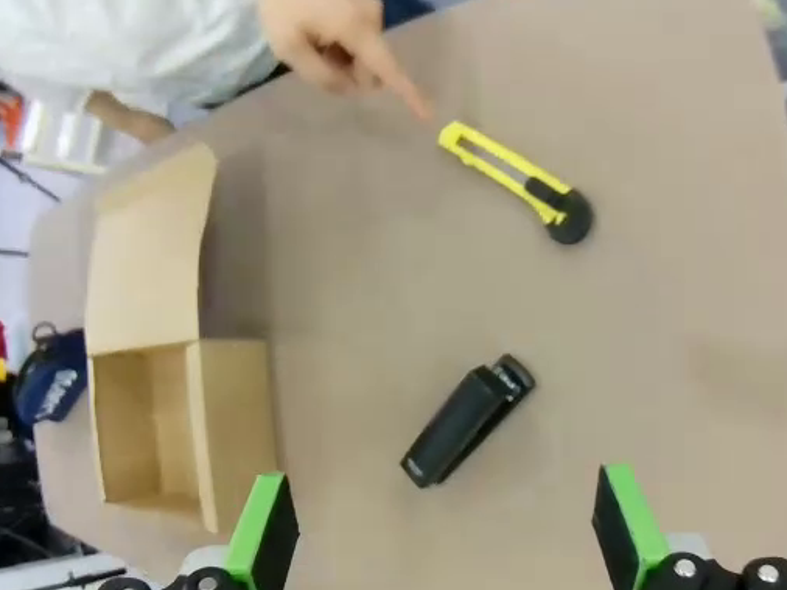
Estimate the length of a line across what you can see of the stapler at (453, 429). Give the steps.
Real size ≈ 12.1 cm
Endpoints: (409, 476), (519, 361)
Apparent size = √((519 − 409)² + (476 − 361)²) = 159 px
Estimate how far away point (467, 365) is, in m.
0.44
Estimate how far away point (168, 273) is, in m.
0.52
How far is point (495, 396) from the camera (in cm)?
37.5
